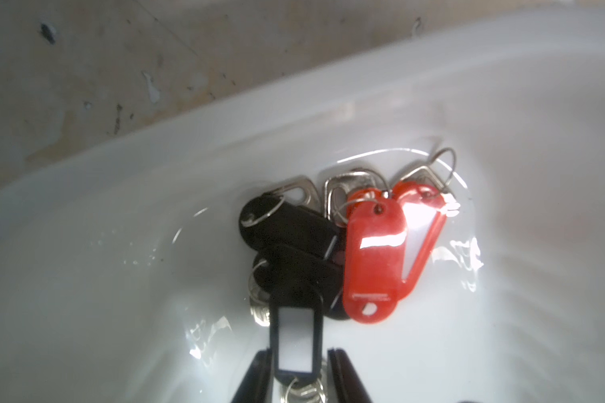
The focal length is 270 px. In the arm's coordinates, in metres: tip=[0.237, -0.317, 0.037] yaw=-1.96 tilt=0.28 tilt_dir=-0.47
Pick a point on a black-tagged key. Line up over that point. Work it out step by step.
Black-tagged key: at (296, 302)
Spot straight below the gripper: (308, 360)
Offset right in the picture ≈ -0.004 m
Offset up in the picture ≈ 0.019 m
Picture right, in the arm's axes = (cos(yaw), sin(yaw)) = (cos(-1.96), sin(-1.96)) = (-0.379, -0.925)
Picture up, in the arm's axes = (-sin(yaw), cos(yaw)) = (0.925, -0.379)
Move = offset right × picture right + offset up × picture up = -0.004 × (-0.379, -0.925) + 0.019 × (0.925, -0.379) = (0.019, -0.004) m
New position = tip + move = (0.237, -0.317) + (0.019, -0.004) = (0.256, -0.321) m
Distance to move = √(0.019² + (-0.004)²) = 0.019 m
Lined up before moving (within 0.02 m)? 0.019 < 0.02, so yes
